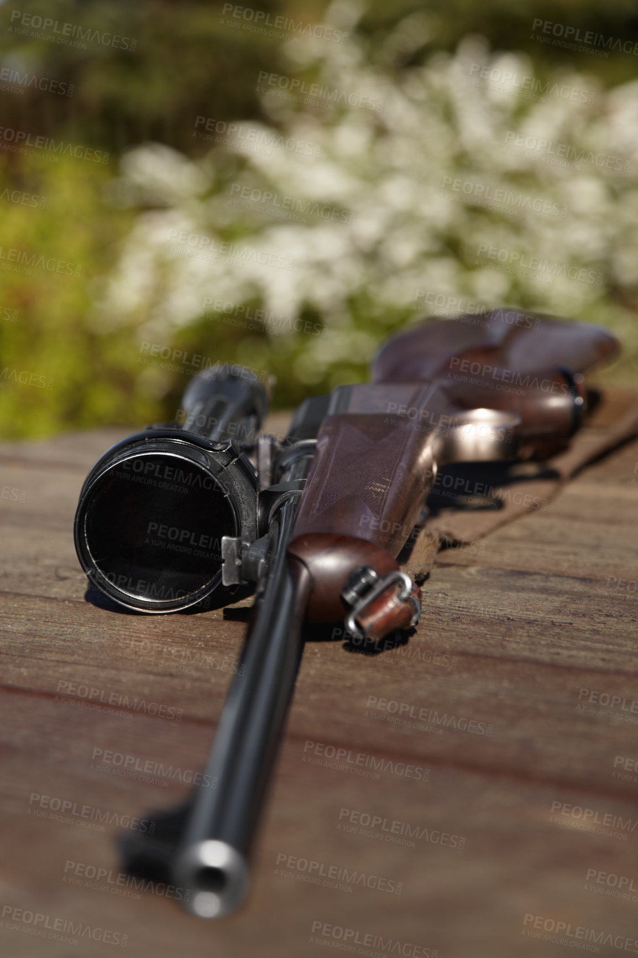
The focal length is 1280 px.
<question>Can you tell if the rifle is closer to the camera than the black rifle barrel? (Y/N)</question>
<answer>N</answer>
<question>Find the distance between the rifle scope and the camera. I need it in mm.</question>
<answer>445</answer>
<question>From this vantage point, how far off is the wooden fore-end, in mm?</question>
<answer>442</answer>
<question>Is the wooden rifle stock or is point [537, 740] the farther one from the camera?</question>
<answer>wooden rifle stock</answer>
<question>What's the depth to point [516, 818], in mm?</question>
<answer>347</answer>
